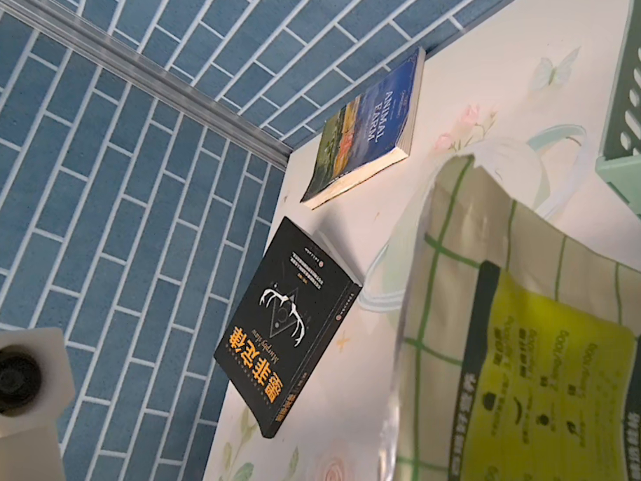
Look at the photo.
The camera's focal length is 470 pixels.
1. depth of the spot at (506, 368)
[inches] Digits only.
4.2
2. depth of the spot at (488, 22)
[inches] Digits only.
20.5
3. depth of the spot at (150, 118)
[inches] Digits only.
33.2
